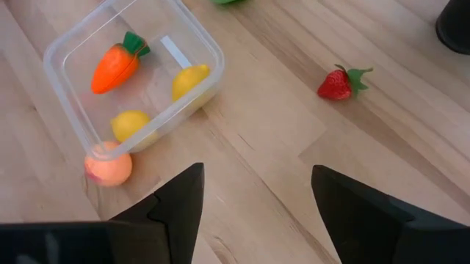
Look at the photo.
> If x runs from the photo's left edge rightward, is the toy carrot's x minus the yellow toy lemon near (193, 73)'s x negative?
yes
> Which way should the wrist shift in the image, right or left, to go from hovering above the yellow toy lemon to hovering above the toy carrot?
left
